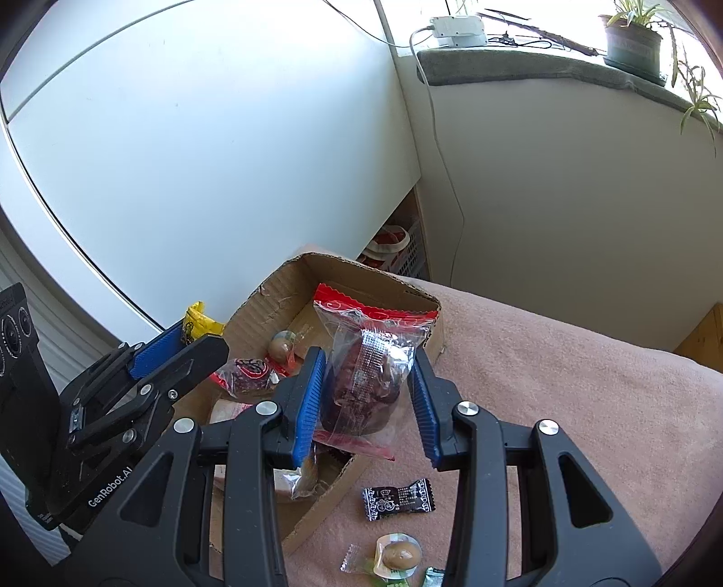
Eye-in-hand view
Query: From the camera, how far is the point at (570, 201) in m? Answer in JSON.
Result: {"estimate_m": 0.445}
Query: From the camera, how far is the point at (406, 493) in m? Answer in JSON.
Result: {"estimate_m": 0.159}
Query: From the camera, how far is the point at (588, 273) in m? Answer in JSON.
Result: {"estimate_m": 0.519}
